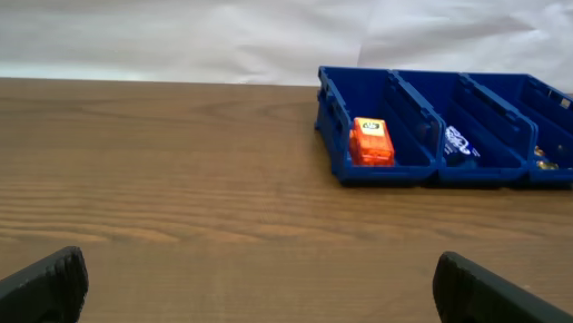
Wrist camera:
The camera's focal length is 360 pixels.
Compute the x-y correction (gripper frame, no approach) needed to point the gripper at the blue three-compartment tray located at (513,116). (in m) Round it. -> Move 0.26 m right and 0.08 m down.
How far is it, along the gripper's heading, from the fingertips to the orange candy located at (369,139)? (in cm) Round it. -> Approximately 29 cm.
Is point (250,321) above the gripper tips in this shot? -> No.
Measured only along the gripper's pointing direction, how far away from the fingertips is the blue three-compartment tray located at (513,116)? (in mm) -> 306 mm along the approach axis.
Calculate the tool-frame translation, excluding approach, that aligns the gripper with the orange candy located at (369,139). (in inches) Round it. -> Move the gripper 4 in right and 4 in down.
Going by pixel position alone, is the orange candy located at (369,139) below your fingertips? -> No.
